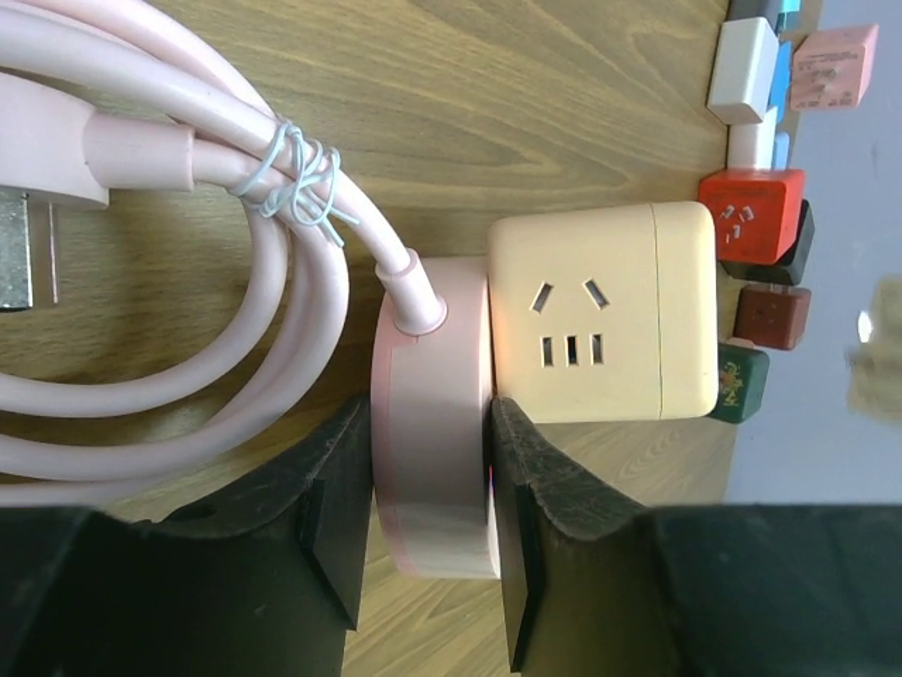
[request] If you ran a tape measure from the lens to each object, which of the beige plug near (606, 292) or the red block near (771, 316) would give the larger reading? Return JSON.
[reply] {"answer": "the red block"}
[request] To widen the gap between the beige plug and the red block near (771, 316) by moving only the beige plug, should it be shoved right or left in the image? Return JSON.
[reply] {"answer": "left"}
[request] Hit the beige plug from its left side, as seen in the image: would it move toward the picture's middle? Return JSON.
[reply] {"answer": "no"}
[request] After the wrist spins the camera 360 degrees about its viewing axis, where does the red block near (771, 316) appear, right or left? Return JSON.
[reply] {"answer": "right"}
